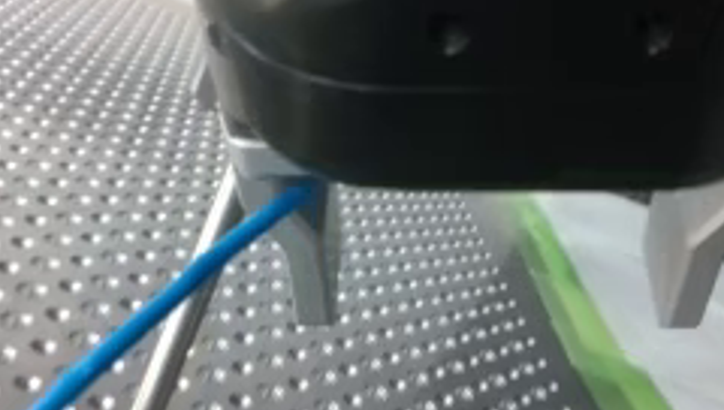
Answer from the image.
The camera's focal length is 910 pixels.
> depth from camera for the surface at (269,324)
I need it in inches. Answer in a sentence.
Relative to the camera, the surface at (269,324) sits at a depth of 13.6 in.
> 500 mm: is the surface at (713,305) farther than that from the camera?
Yes.
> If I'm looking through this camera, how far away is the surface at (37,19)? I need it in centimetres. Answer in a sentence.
The surface at (37,19) is at a depth of 58.4 cm.
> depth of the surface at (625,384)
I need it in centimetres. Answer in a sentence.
The distance from the camera to the surface at (625,384) is 43.3 cm.
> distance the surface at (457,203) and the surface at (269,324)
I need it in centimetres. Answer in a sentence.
The surface at (269,324) lies at a distance from the surface at (457,203) of about 27.5 cm.
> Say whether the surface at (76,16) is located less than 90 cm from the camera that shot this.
Yes.
